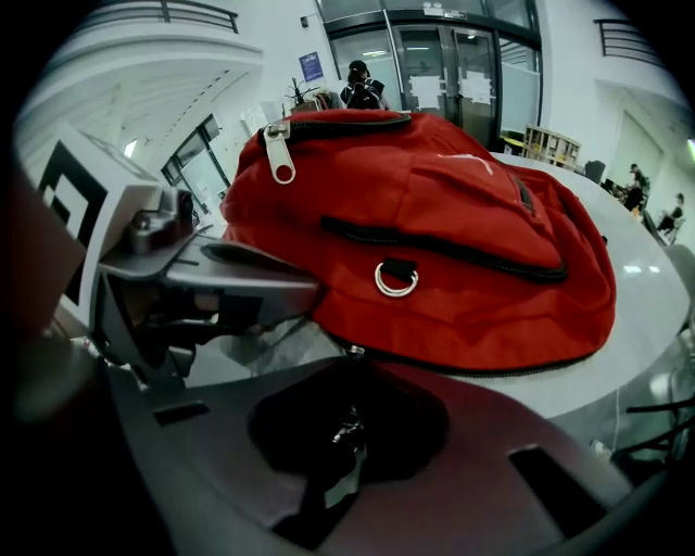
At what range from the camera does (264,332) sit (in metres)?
0.15

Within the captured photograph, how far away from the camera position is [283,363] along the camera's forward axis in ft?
0.43

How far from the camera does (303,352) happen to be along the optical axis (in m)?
0.13

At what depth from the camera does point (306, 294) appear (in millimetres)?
120

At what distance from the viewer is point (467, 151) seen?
0.16 m

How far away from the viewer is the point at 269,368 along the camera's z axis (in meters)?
0.13
